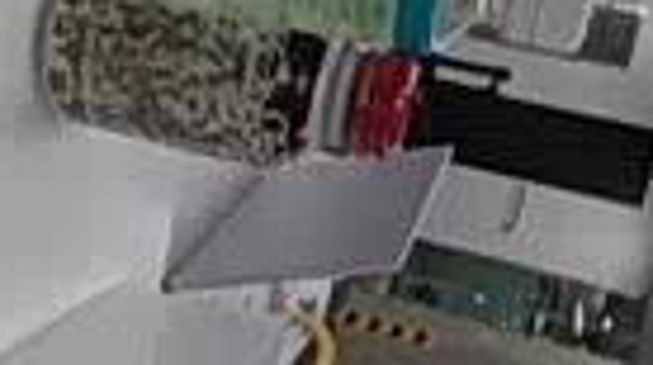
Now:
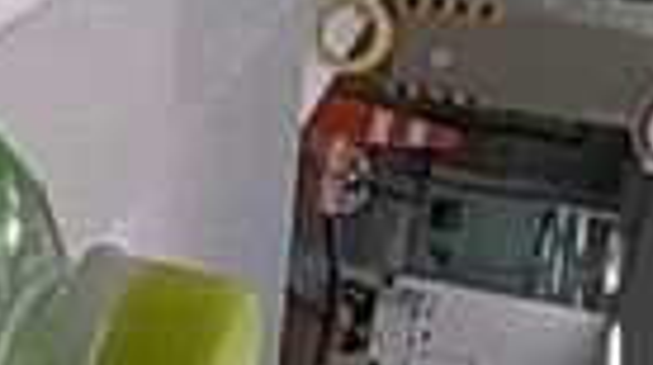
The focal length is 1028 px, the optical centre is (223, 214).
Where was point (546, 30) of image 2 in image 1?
[477, 363]
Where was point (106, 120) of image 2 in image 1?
out of view
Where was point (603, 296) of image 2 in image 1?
out of view
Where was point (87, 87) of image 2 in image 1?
out of view
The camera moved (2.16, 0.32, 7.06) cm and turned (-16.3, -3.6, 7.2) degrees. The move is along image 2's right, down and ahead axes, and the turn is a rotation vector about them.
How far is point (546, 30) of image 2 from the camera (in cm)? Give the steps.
Same point in image 1: (477, 363)
Lens distortion: small
With the camera's turn undone = (477, 363) rotated by (16.3, 3.6, -7.2) degrees = (547, 31)
Shift in x = 547 - 546 = 1 px, too small to triangulate
Estimated depth ≈ 734.7 cm
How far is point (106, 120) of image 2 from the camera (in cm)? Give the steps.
Same point in image 1: out of view, so can't triangulate
Estimated depth ≈ 29.7 cm
